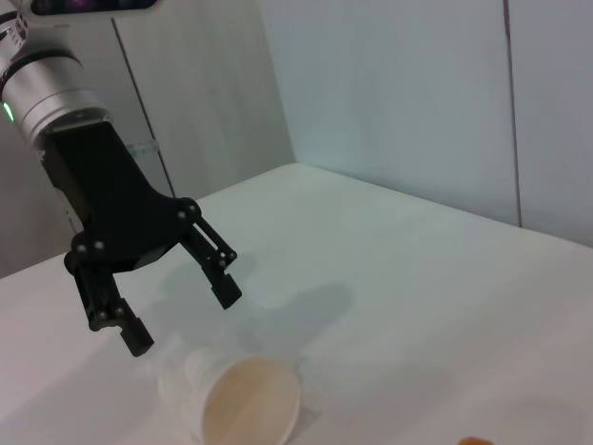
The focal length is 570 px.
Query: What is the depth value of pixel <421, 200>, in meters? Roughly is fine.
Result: ~0.70m
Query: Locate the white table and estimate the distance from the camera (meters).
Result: <392, 278>, 0.55m
